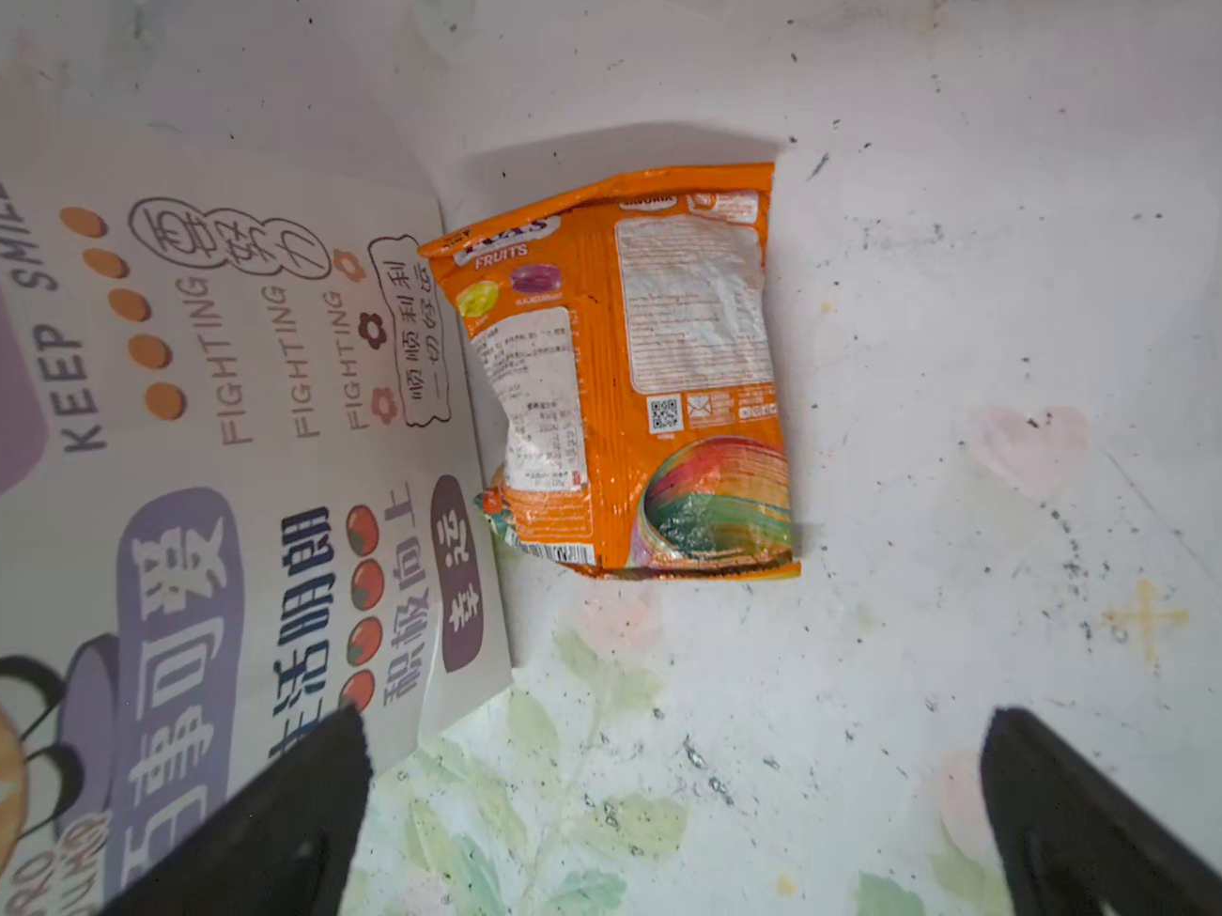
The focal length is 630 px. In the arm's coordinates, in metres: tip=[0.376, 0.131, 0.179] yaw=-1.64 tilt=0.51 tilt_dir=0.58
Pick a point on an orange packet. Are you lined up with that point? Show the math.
Orange packet: pixel (632, 375)
Where the gripper would land: (802, 495)
Gap right in the picture ~ -0.050 m
Gap up in the picture ~ 0.046 m
Picture right, in the arm's axes = (cos(yaw), sin(yaw)) = (cos(-1.64), sin(-1.64)) = (-0.069, -0.998)
Picture up, in the arm's axes = (-sin(yaw), cos(yaw)) = (0.998, -0.069)
Move = gap right * picture right + gap up * picture up = -0.050 * (-0.069, -0.998) + 0.046 * (0.998, -0.069) = (0.049, 0.047) m
Goal = tip + move = (0.376, 0.131) + (0.049, 0.047) = (0.425, 0.178) m
Distance to move = sqrt(0.049**2 + 0.047**2) = 0.068 m
Lined up (within 0.02 m)? 0.068 >= 0.02, so no
